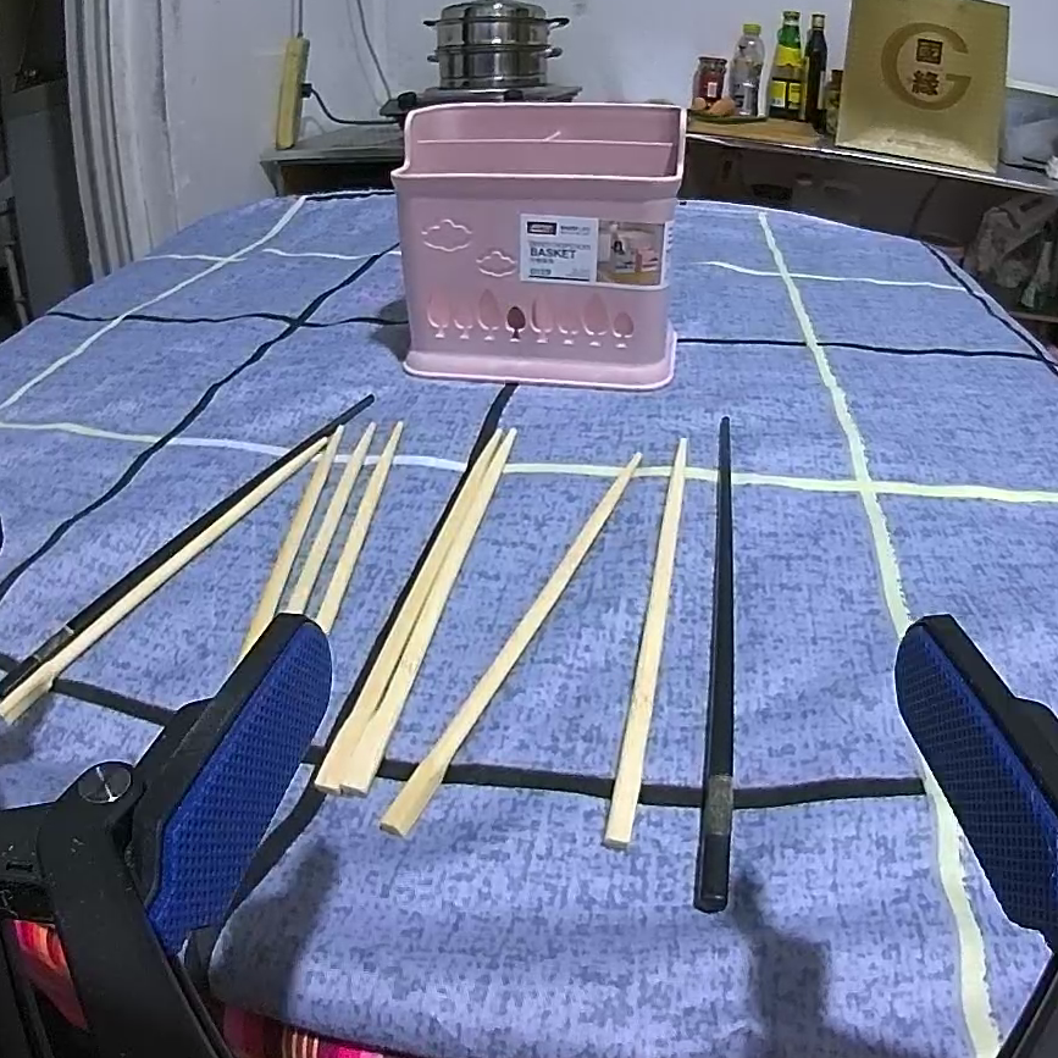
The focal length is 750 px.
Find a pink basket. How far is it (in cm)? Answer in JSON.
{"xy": [535, 215], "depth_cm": 35.7}
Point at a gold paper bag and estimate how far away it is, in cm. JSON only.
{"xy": [928, 55], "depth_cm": 109.4}
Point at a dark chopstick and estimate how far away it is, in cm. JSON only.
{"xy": [718, 776], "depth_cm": 18.4}
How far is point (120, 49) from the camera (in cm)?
100.5
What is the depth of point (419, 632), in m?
0.229
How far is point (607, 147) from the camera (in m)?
0.381
